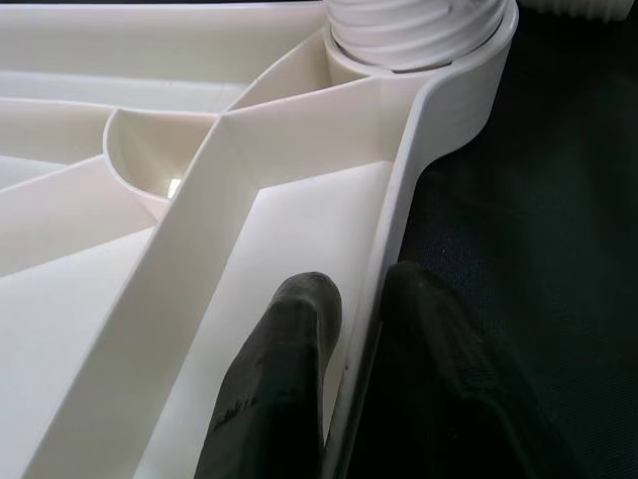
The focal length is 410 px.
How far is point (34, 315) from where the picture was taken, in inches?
Roughly 6.6 inches
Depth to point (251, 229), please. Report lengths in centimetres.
Roughly 16.2 centimetres
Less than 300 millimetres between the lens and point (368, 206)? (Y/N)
Y
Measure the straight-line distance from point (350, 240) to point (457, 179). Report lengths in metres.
Roughly 0.045 metres
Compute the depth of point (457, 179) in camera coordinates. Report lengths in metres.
Roughly 0.147 metres
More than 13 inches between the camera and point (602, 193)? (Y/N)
N
